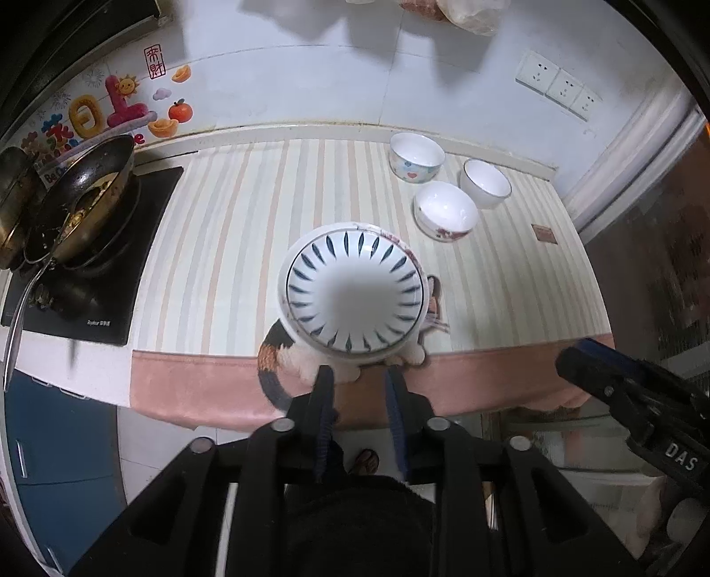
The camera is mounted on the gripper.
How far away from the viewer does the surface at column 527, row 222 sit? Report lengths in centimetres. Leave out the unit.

51.7

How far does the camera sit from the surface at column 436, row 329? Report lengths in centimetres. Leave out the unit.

39.0

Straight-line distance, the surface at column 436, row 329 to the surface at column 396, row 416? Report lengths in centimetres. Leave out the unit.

32.4

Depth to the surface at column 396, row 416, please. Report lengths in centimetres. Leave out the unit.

8.3

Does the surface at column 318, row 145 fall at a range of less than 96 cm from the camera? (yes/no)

yes

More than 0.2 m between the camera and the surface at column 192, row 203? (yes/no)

yes

